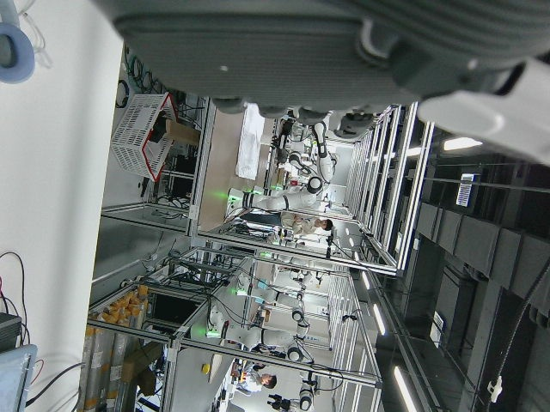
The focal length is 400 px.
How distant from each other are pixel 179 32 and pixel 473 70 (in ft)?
0.213

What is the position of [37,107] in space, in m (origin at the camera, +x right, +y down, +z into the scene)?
(-0.525, -0.213, 0.871)

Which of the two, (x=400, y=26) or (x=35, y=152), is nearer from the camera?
(x=400, y=26)

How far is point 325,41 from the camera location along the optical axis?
8.8 cm

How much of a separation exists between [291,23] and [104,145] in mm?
1064

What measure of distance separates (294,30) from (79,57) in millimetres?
1015

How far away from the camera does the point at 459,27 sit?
0.239 feet

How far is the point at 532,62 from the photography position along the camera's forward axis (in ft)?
0.283

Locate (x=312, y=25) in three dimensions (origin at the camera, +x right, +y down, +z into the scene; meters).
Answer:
(0.008, -0.038, 0.085)

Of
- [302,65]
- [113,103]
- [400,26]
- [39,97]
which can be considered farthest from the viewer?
[113,103]

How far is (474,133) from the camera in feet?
0.347

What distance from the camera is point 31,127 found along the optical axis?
2.849ft

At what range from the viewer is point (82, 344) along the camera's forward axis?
3.564 ft

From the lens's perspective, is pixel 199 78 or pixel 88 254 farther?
pixel 88 254

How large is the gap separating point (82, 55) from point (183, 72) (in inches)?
38.95

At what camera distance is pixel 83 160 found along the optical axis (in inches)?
39.06

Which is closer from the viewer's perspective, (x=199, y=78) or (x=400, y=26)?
(x=400, y=26)

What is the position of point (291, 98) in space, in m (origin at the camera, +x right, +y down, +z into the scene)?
(0.004, -0.030, 0.111)

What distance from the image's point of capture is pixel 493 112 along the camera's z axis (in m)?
0.096

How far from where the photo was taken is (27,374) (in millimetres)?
843

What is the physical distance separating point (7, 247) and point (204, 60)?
972 millimetres

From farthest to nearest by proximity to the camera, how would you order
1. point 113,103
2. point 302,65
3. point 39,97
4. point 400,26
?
point 113,103, point 39,97, point 302,65, point 400,26

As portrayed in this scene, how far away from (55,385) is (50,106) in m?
0.705
